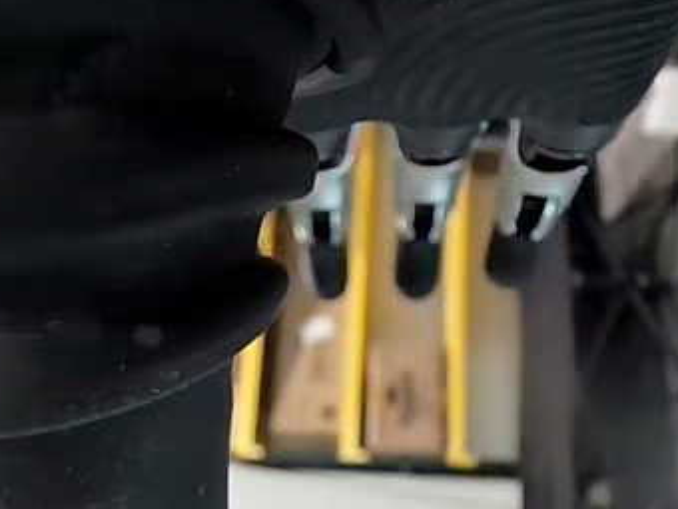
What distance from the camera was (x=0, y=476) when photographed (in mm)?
60

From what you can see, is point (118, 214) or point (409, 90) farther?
point (409, 90)

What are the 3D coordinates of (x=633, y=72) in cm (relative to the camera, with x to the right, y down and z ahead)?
(3.8, -2.3, 8.5)

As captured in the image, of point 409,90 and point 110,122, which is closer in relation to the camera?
point 110,122

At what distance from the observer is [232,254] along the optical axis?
0.215 ft

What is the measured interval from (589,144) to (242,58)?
0.07 meters

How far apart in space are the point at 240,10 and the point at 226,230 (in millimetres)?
20

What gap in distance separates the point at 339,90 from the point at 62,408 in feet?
0.17

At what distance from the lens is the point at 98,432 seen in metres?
0.06

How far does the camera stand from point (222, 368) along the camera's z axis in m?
0.07

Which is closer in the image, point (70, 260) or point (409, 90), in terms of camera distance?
point (70, 260)

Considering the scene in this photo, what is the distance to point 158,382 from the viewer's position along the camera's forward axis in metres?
0.06

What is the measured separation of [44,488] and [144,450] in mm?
11

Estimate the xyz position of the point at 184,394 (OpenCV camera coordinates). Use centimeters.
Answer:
(-1.7, 1.6, 6.6)

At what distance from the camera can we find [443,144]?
4.95 inches

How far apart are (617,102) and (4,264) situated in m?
0.08

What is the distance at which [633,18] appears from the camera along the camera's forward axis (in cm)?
7.5

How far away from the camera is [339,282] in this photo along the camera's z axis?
170 mm

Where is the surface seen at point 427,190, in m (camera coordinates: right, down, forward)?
(0.021, -0.015, 0.150)

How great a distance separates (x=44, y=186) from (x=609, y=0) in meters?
0.06

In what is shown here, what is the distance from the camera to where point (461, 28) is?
0.07 m
